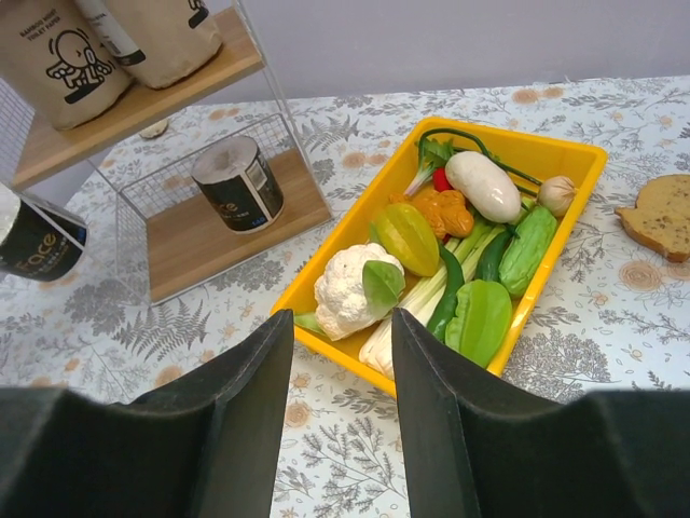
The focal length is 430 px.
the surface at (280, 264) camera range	60 cm
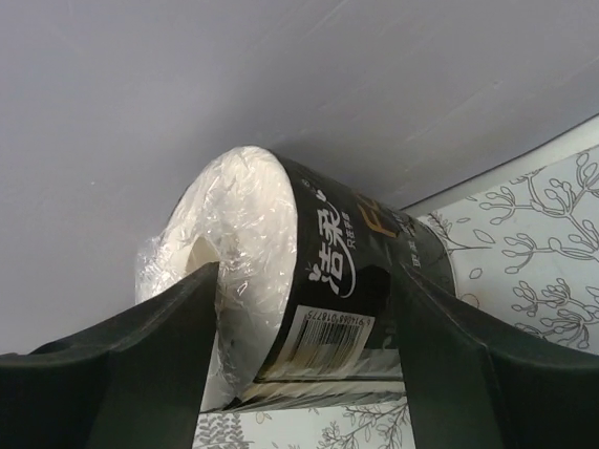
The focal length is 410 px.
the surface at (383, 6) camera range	13 cm
